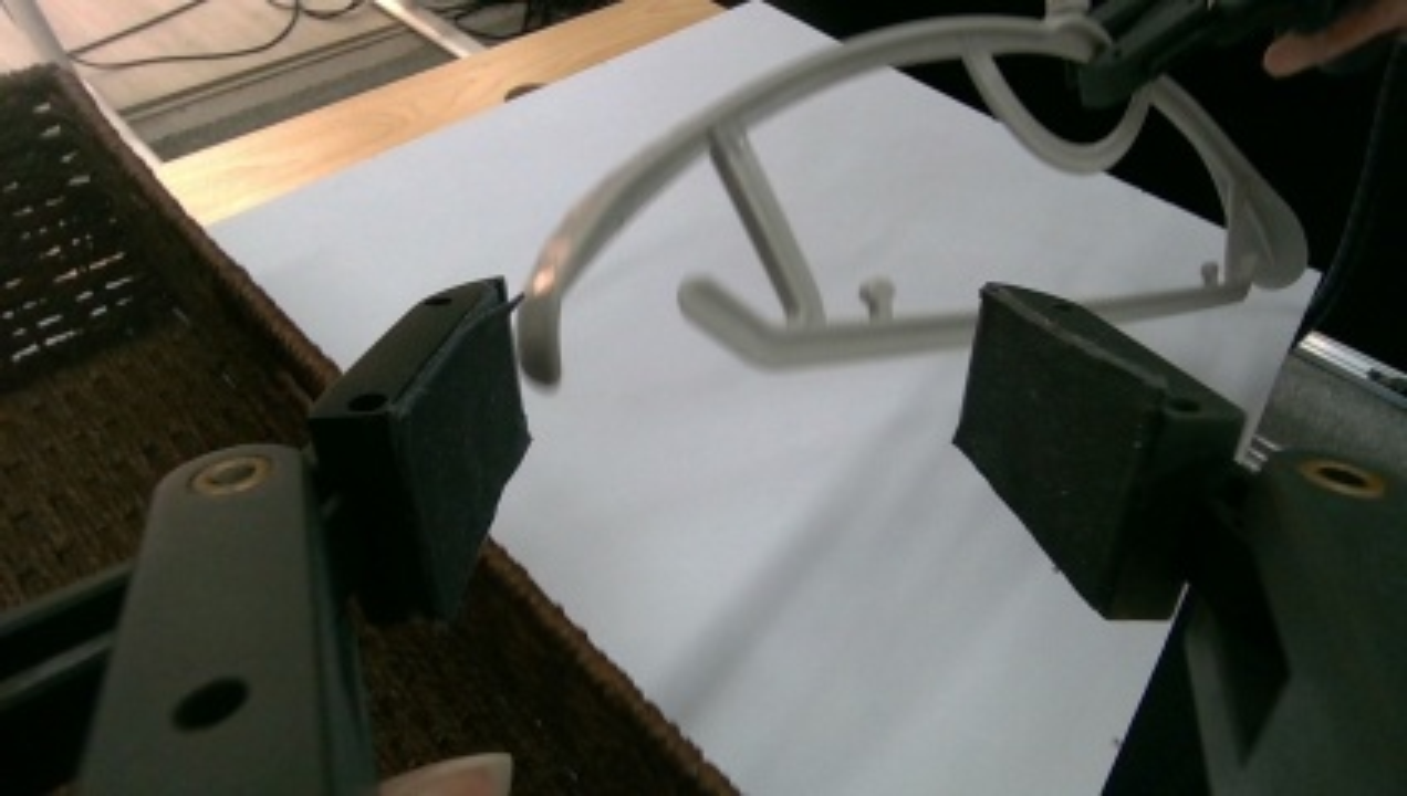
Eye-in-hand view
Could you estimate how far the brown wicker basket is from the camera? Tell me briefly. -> Seen from the camera, the brown wicker basket lies at a depth of 335 mm.
